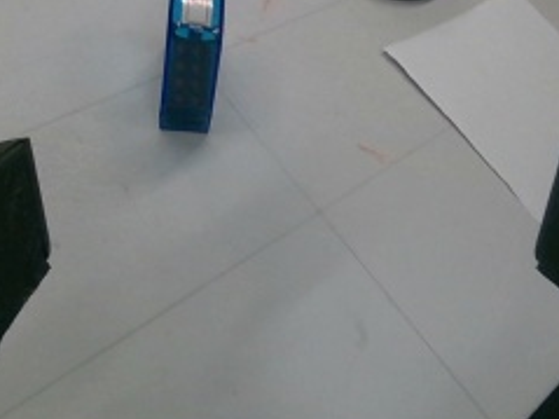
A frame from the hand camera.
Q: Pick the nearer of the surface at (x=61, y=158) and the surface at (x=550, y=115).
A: The surface at (x=61, y=158).
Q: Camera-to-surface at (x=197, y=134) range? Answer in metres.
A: Approx. 0.215 m.
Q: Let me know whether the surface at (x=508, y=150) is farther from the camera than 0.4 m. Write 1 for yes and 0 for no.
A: 0
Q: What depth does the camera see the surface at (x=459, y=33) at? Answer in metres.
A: Approx. 0.281 m.
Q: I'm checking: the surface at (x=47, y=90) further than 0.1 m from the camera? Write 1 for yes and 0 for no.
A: 1
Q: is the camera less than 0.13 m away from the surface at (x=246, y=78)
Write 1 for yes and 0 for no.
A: 0
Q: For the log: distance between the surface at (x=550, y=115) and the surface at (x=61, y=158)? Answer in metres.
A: Approx. 0.238 m.
